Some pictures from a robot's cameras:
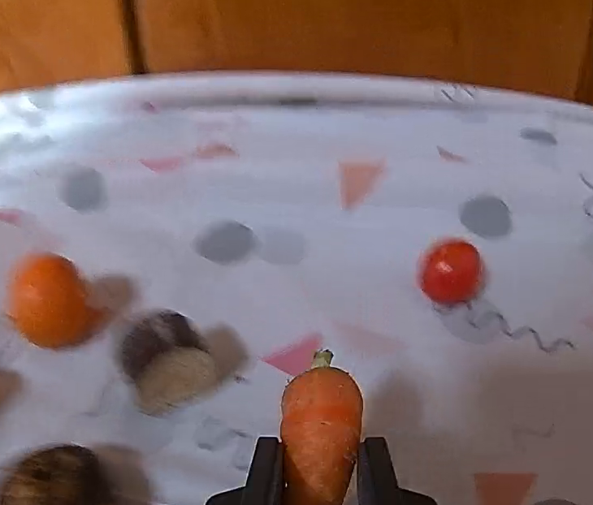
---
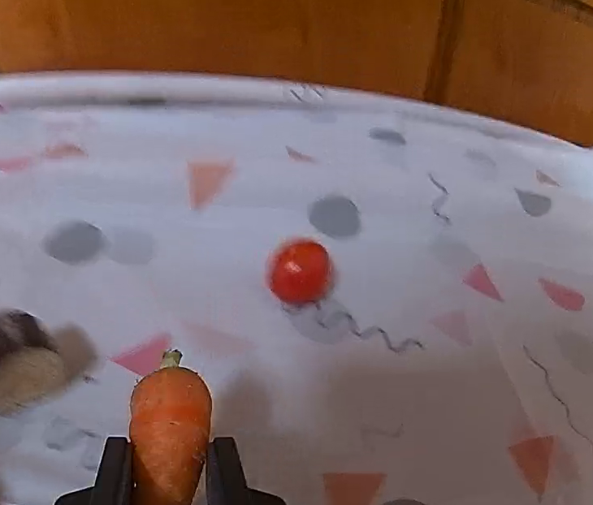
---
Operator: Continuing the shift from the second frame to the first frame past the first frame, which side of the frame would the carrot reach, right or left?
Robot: right
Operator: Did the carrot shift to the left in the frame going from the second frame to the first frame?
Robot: no
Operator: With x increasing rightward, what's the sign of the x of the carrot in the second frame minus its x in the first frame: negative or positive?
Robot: negative
